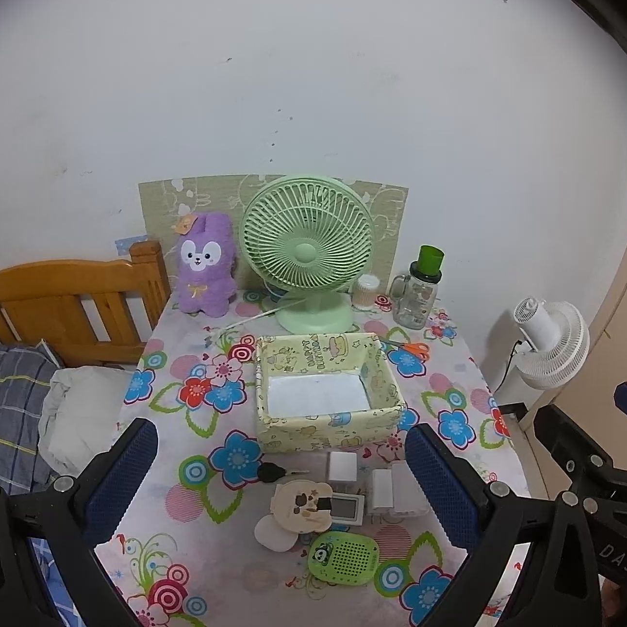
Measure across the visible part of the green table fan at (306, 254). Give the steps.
Physical size ≈ 21.3 cm
Edge pixels: (243, 252), (369, 257)
Size in pixels = √((369 − 243)² + (257 − 252)²) = 126 px
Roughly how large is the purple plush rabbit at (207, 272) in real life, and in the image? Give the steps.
Physical size ≈ 22.5 cm
Edge pixels: (207, 214), (207, 315)
Size in pixels = 315 − 214 = 101 px
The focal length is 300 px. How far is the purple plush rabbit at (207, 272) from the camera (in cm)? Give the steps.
Depth = focal length × physical size / size in pixels = 300 × 22.5 / 101 = 66.8 cm
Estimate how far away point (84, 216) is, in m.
0.59
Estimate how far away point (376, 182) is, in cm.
56.8
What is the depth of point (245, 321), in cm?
65.8
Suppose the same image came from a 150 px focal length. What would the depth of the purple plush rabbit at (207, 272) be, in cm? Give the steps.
Depth = focal length × physical size / size in pixels = 150 × 22.5 / 101 = 33.4 cm
